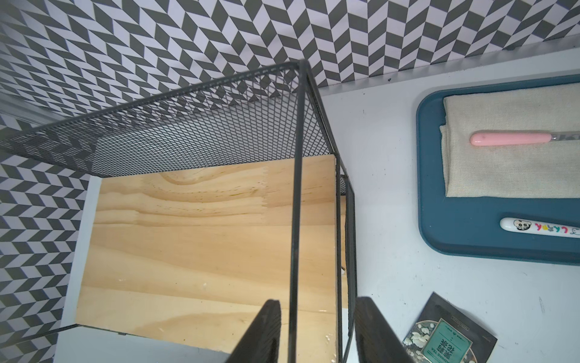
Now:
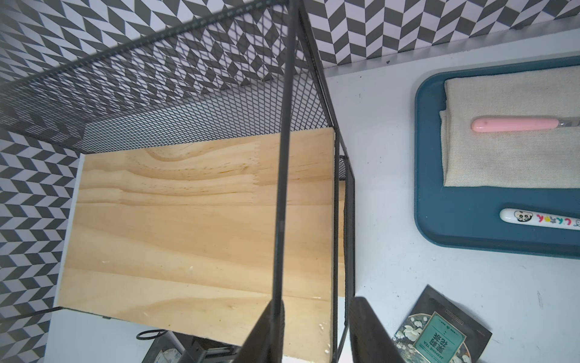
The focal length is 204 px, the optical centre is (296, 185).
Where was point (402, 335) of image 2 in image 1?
[410, 342]
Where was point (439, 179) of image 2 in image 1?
[442, 190]
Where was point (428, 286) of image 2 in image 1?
[433, 293]
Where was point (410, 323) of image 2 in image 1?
[417, 330]
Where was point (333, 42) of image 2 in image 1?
[337, 62]
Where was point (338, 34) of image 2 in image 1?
[342, 55]
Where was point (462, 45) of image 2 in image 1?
[458, 64]
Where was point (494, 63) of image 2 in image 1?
[489, 81]
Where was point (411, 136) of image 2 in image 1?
[413, 150]
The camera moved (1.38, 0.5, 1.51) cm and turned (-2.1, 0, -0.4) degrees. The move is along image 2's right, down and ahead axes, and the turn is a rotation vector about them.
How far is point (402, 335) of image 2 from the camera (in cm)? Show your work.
Match in image 1: (410, 342)
Lens distortion: small, but non-square pixels can throw off triangulation
Depth by eye ≈ 26.5 cm
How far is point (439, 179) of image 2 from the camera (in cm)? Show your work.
Match in image 1: (442, 190)
Lens distortion: small
Corrected for the turn = (442, 190) rotated by (2.1, 0, 0.4) degrees = (442, 184)
Shift in y = 184 − 179 = 5 px, too small to triangulate
Depth by eye ≈ 28.5 cm
